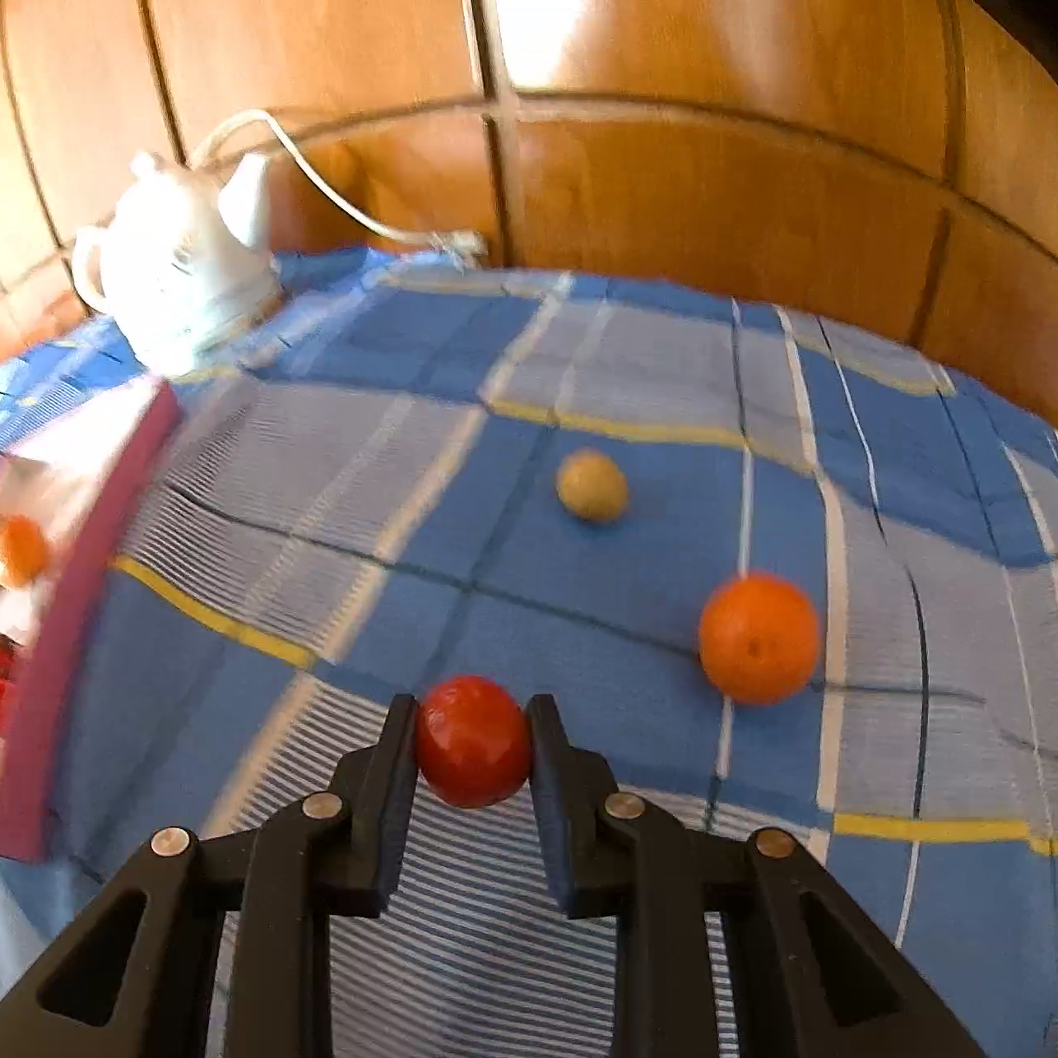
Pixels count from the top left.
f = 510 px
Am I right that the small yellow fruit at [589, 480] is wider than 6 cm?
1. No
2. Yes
1.

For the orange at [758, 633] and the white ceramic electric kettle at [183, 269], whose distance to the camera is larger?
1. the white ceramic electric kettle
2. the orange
1.

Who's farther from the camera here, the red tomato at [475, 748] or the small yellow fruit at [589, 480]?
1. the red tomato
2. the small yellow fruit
2.

